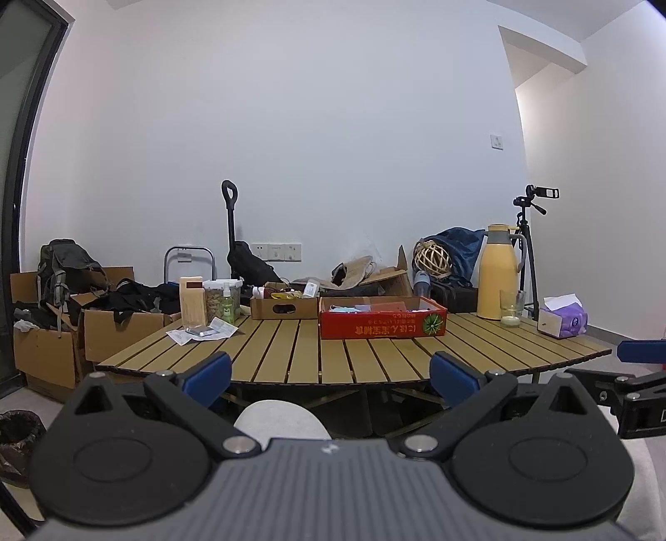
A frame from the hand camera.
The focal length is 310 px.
**Question:** In the actual world, the surface at column 210, row 140 is how far from the surface at column 72, row 269? Measure in cm. No need to be exact. Just the number.
**Answer:** 103

**Question:** Say which is more distant from the camera: the slatted wooden table @ column 291, row 354 or the surface at column 506, row 58.
**Answer:** surface at column 506, row 58

**Question:** Estimate, in the real 3D scene, the distance from the slatted wooden table @ column 291, row 354 to the surface at column 506, row 58. Measure in cm. No need to be exact. Just the number.
**Answer:** 233

**Question:** At what distance from the camera does the surface at column 294, row 45 appear? Measure in cm. No need to be exact. Just the number.
**Answer:** 146

**Question:** closer to camera: the surface at column 103, row 105 or the surface at column 72, row 269?
**Answer:** surface at column 72, row 269

